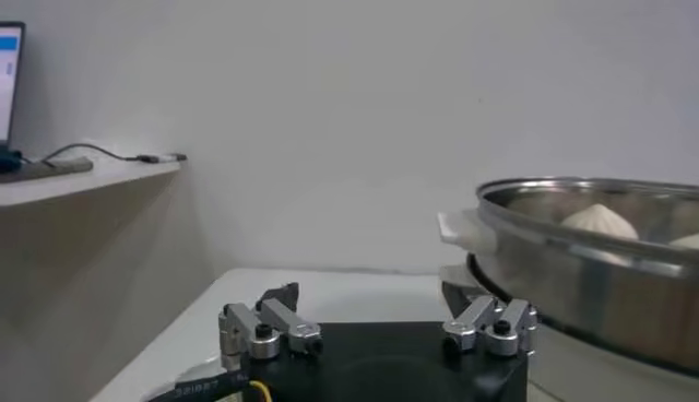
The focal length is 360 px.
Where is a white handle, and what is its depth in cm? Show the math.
Position in the image: (464, 232)
Edge pixels: (441, 235), (493, 230)
Size in pixels = sqrt((493 - 441)^2 + (235 - 230)^2) = 52 px
Real size: about 4.4 cm
Distance from the camera = focal length * real size / size in pixels = 360 * 4.4 / 52 = 30.5 cm
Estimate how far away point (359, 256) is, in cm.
70.5
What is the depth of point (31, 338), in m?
0.812
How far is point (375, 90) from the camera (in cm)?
63.6
